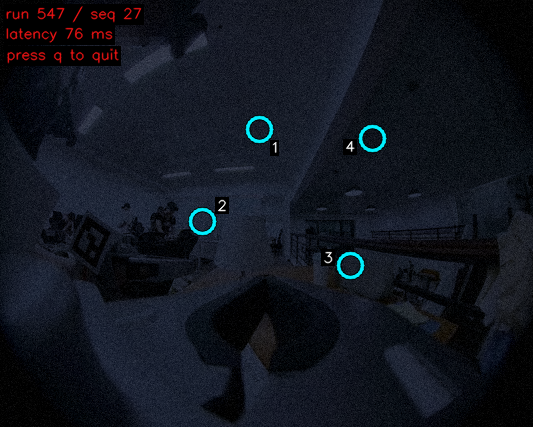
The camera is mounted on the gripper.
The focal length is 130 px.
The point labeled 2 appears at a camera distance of 4.2 m.
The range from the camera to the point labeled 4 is 2.3 m.
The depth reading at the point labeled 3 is 0.6 m.
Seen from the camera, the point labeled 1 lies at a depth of 2.9 m.
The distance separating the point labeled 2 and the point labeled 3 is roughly 4.6 m.
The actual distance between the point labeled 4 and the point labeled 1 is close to 2.9 m.
